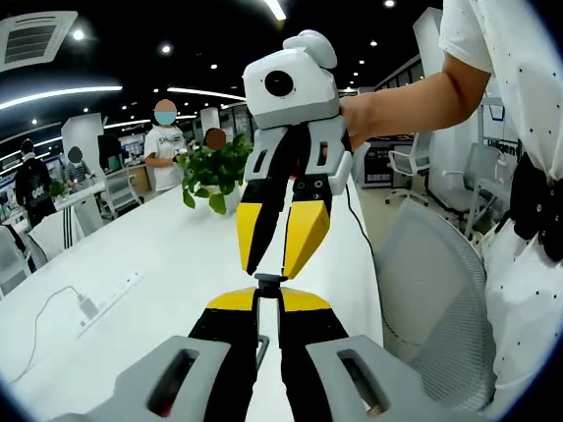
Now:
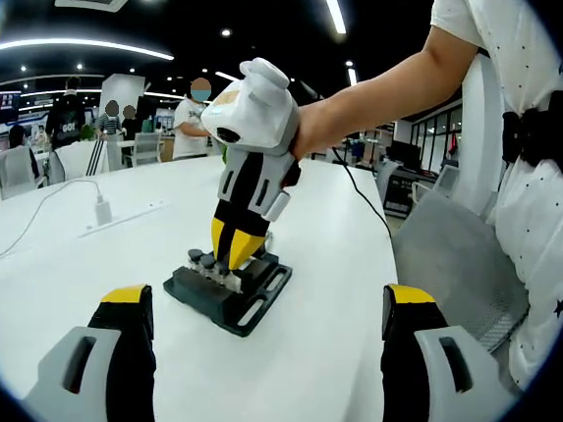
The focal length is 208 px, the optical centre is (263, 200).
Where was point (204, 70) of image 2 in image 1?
[156, 90]
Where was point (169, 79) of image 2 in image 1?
[124, 107]
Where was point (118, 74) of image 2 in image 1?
[73, 117]
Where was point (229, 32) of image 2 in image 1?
[169, 48]
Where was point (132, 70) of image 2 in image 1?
[85, 109]
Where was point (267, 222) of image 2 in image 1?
moved
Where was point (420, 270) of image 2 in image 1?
[405, 302]
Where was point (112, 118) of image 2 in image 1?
[78, 164]
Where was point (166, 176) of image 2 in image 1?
[137, 230]
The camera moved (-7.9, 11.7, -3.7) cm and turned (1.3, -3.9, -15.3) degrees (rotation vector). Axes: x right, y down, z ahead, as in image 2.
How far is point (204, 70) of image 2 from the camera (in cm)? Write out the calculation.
Match in image 1: (156, 90)
Lens distortion: too large to triangulate
Depth ≈ 483.0 cm
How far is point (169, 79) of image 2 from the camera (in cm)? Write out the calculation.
Match in image 1: (124, 107)
Lens distortion: too large to triangulate
Depth ≈ 525.4 cm
